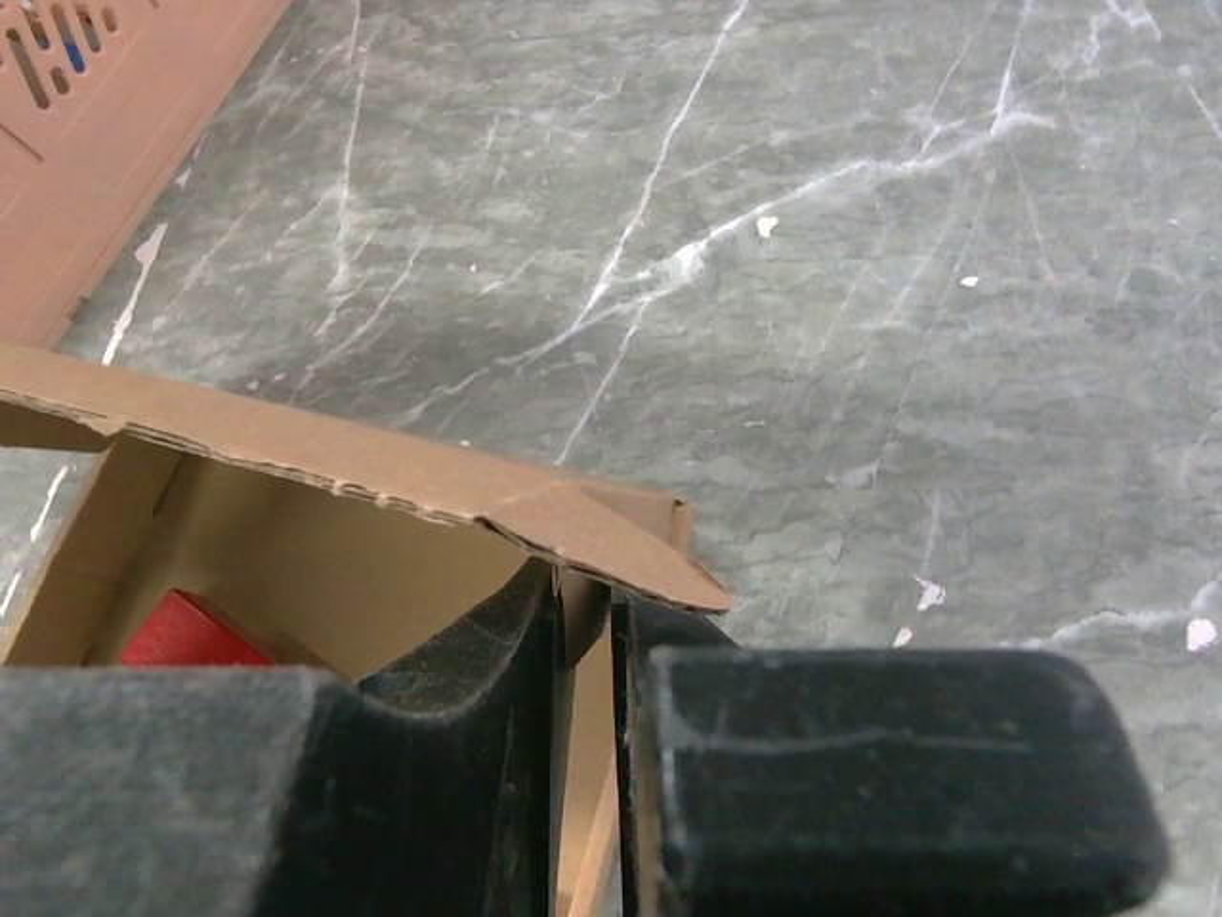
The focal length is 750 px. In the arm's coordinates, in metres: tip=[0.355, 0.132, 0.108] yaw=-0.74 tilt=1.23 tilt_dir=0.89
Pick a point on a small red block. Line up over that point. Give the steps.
Small red block: pixel (180, 635)
Spot straight below the gripper: (665, 610)
Gap right in the image ~ -0.169 m
Gap up in the image ~ -0.008 m
Image right, in the arm's axes = (cos(yaw), sin(yaw)) = (cos(-0.74), sin(-0.74)) = (0.738, -0.674)
Image up, in the arm's axes = (-sin(yaw), cos(yaw)) = (0.674, 0.738)
Move = gap right * image right + gap up * image up = -0.169 * (0.738, -0.674) + (-0.008) * (0.674, 0.738) = (-0.130, 0.108) m
New position = tip + move = (0.355, 0.132) + (-0.130, 0.108) = (0.225, 0.240) m
Length of the move = sqrt((-0.130)**2 + 0.108**2) = 0.169 m
Lined up to begin with (within 0.02 m)? 0.169 >= 0.02, so no
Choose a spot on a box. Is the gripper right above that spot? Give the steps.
Box: pixel (354, 535)
Spot straight below the gripper: (665, 610)
Gap right in the image ~ -0.113 m
Gap up in the image ~ 0.028 m
Image right, in the arm's axes = (cos(yaw), sin(yaw)) = (cos(-0.74), sin(-0.74)) = (0.738, -0.674)
Image up, in the arm's axes = (-sin(yaw), cos(yaw)) = (0.674, 0.738)
Move = gap right * image right + gap up * image up = -0.113 * (0.738, -0.674) + 0.028 * (0.674, 0.738) = (-0.065, 0.097) m
New position = tip + move = (0.355, 0.132) + (-0.065, 0.097) = (0.290, 0.229) m
Length of the move = sqrt((-0.065)**2 + 0.097**2) = 0.117 m
Lined up (within 0.02 m)? 0.117 >= 0.02, so no
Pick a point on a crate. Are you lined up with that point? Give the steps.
Crate: pixel (111, 85)
Spot straight below the gripper: (665, 610)
Gap right in the image ~ -0.216 m
Gap up in the image ~ 0.204 m
Image right, in the arm's axes = (cos(yaw), sin(yaw)) = (cos(-0.74), sin(-0.74)) = (0.738, -0.674)
Image up, in the arm's axes = (-sin(yaw), cos(yaw)) = (0.674, 0.738)
Move = gap right * image right + gap up * image up = -0.216 * (0.738, -0.674) + 0.204 * (0.674, 0.738) = (-0.022, 0.296) m
New position = tip + move = (0.355, 0.132) + (-0.022, 0.296) = (0.333, 0.428) m
Length of the move = sqrt((-0.022)**2 + 0.296**2) = 0.297 m
Lined up (within 0.02 m)? 0.297 >= 0.02, so no
